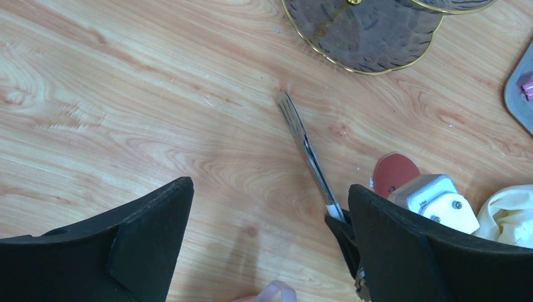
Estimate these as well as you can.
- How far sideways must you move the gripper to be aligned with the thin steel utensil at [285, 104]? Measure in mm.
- 15 millimetres to the right
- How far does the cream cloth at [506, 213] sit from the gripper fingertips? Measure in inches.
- Around 15.4 inches
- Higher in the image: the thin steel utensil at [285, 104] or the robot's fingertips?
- The thin steel utensil at [285, 104]
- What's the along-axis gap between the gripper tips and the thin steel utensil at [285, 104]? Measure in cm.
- Around 18.4 centimetres
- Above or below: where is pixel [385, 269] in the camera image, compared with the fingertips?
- Below
